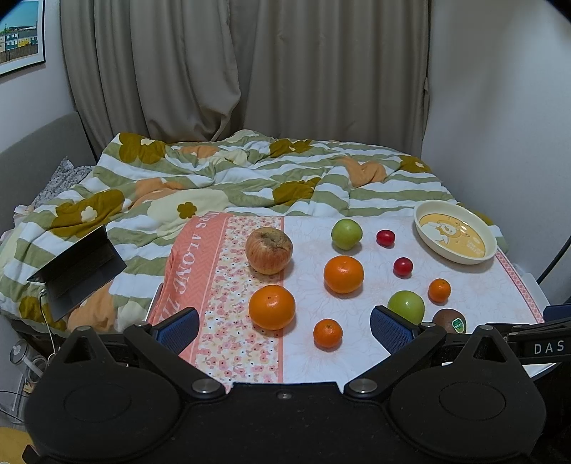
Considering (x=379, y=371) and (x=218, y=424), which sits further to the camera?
(x=379, y=371)

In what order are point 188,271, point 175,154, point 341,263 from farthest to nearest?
1. point 175,154
2. point 188,271
3. point 341,263

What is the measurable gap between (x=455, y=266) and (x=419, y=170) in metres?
0.913

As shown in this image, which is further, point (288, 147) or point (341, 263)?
point (288, 147)

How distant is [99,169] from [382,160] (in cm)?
130.7

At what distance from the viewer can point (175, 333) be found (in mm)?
116

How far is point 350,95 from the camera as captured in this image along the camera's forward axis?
1.340m

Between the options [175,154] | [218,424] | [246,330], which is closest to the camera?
[218,424]

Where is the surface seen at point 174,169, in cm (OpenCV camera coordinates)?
(-46.8, -33.9, 101.9)

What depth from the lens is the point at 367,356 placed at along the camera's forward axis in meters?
0.309

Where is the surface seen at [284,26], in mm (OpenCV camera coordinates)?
(-5, -1202, 1067)

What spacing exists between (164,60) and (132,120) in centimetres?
41.4

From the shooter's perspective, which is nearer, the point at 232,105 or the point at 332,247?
the point at 332,247

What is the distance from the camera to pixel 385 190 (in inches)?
39.76

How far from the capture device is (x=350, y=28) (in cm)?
105.5

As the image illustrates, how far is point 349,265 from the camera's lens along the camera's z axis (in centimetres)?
37.4

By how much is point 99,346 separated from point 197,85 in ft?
4.813

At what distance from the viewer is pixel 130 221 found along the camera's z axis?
81.0 cm

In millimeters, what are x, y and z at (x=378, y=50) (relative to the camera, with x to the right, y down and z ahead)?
(531, -1140, 1143)

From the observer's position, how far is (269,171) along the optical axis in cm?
110.5

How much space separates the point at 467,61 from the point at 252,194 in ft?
3.936

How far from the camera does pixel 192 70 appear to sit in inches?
43.41

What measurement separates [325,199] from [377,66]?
1044mm
